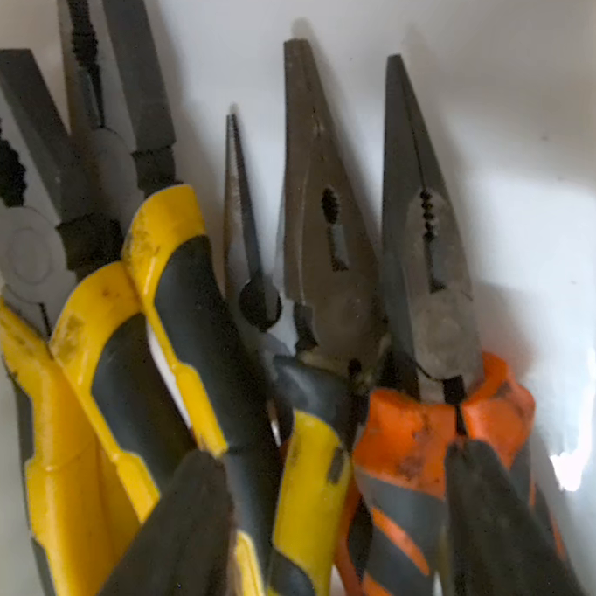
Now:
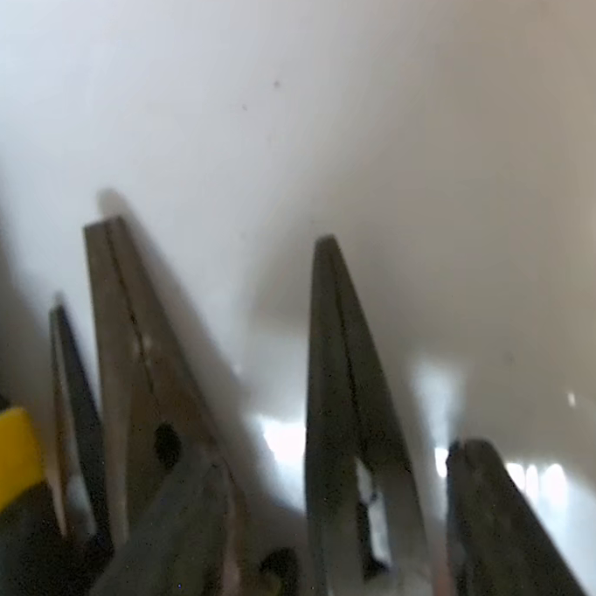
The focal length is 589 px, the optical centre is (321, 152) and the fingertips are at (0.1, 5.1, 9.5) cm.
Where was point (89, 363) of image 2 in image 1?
[254, 153]
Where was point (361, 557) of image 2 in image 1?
[428, 278]
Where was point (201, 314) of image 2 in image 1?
[350, 112]
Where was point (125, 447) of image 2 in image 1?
[303, 198]
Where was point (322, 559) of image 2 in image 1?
[403, 281]
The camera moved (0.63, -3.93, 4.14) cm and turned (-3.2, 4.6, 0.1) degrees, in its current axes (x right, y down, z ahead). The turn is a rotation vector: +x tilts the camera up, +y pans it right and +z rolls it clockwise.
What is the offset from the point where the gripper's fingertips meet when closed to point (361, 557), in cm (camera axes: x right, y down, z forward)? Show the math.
In image 1: (428, 278)
Lens distortion: small
Without the rotation = (428, 278) rotated by (3.2, -4.6, -0.1) degrees = (379, 243)
Shift in y = 243 - 557 = -314 px
Pixels from centre = 243 - 152 = 91 px
Depth = (focal length * move down - pixels from centre * move ahead) / shift = (589 * (-3.93) - 91 * 4.14) / (-314) = (-2314.77 - 376.74) / (-314) = -2691.51 / (-314) = 8.6 cm
Right of the camera: about 0.6 cm
Down from the camera: about 5.5 cm
From the fingertips = (right, down, depth) - fingertips = (0.6, 5.5, 8.6) - (0.1, 5.1, 9.5) = (0.5, 0.4, -0.9) cm
Would closing now pinch that exact spot? yes
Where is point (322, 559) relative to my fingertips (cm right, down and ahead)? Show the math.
In image 1: (403, 281)
Lens distortion: small
Without the rotation = (403, 281) rotated by (3.2, -4.6, -0.1) degrees = (355, 246)
Shift in y = 246 - 559 = -313 px
Pixels from centre = 246 - 152 = 94 px
Depth = (focal length * move down - pixels from centre * move ahead) / shift = (589 * (-3.93) - 94 * 4.14) / (-313) = (-2314.77 - 389.16) / (-313) = -2703.93 / (-313) = 8.6 cm
Right of the camera: about 0.0 cm
Down from the camera: about 5.6 cm
From the fingertips = (right, down, depth) - fingertips = (0.0, 5.6, 8.6) - (0.1, 5.1, 9.5) = (-0.1, 0.5, -0.9) cm
Would closing now pinch that exact spot? yes
